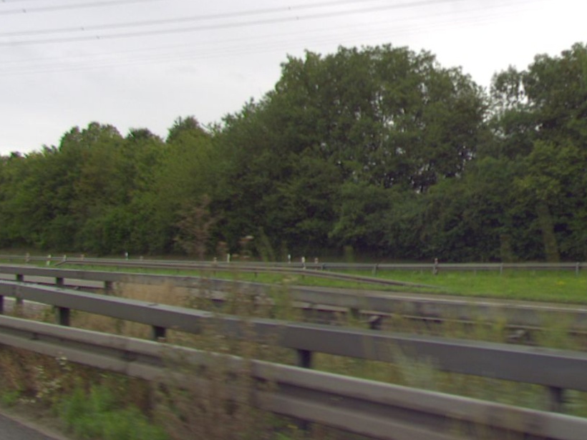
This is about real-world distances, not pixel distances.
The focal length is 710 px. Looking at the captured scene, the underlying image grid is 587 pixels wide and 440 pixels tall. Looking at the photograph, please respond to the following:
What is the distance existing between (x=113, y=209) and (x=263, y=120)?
24.1 metres

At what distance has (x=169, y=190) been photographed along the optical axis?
6879cm

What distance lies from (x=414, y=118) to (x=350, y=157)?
6095 millimetres

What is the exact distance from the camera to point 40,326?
31.2ft

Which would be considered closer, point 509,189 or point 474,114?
point 509,189

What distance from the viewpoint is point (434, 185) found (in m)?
54.0

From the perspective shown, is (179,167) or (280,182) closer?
(280,182)

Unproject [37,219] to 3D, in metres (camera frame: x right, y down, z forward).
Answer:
(-27.94, -0.06, 86.48)

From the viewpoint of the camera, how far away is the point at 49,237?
85.0 meters

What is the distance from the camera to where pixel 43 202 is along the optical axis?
3368 inches

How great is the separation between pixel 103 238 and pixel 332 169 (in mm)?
29409

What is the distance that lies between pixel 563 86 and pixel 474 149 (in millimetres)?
9152

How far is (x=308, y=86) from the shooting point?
6250 cm

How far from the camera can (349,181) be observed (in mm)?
56059

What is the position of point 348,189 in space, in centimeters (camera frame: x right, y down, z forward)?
(411, -217, 5282)

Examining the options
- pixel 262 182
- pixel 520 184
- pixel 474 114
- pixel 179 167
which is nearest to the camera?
pixel 520 184

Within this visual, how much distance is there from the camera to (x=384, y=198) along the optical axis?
55.6 m

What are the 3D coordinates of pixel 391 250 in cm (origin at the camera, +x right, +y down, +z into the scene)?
(725, 222, 5246)

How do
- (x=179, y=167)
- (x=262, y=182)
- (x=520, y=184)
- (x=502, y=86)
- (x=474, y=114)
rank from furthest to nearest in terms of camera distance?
1. (x=179, y=167)
2. (x=262, y=182)
3. (x=474, y=114)
4. (x=502, y=86)
5. (x=520, y=184)

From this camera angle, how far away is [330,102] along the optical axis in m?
61.6

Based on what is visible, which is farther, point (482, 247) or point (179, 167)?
point (179, 167)

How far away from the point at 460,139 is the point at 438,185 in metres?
4.68

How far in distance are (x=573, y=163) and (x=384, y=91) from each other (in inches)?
745
